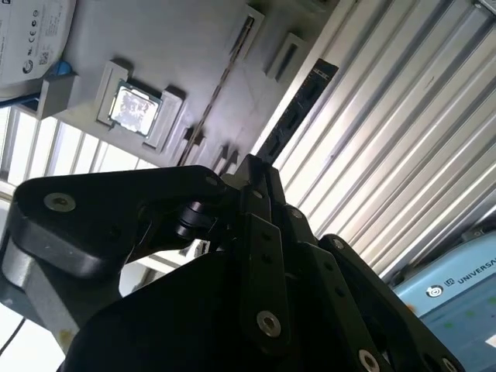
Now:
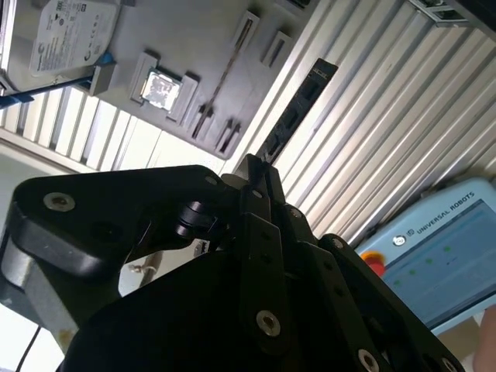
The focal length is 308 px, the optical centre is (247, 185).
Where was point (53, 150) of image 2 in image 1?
[6, 181]
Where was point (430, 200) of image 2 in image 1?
[476, 244]
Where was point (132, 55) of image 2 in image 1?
[97, 64]
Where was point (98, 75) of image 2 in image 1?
[47, 92]
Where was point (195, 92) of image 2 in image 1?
[180, 112]
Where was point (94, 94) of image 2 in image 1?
[45, 116]
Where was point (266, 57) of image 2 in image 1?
[273, 67]
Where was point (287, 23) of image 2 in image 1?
[301, 22]
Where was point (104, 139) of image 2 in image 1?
[68, 168]
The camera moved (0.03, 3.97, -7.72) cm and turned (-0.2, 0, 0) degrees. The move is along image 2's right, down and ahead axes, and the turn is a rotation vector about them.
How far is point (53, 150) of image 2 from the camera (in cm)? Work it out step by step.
In image 1: (6, 181)
Lens distortion: small
With the camera's turn undone = (6, 181) rotated by (0.2, 0, 0) degrees = (6, 180)
Shift in x = 6 − 53 = -47 px
Pixels from centre = 6 − 247 = -241 px
Depth = (focal length × move right − pixels from centre × move ahead) / shift = (308 × 0.03 − (-241) × (-7.72)) / (-47) = (9.24 − 1860.52) / (-47) = -1851.28 / (-47) = 39.4 cm
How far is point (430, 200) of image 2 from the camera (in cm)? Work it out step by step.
In image 1: (476, 244)
Lens distortion: small
With the camera's turn undone = (476, 244) rotated by (0.2, 0, 0) degrees = (476, 243)
Shift in x = 476 − 430 = 46 px
Pixels from centre = 476 − 247 = 229 px
Depth = (focal length × move right − pixels from centre × move ahead) / shift = (308 × 0.03 − 229 × (-7.72)) / 46 = (9.24 − (-1767.88)) / 46 = 1777.12 / 46 = 38.6 cm
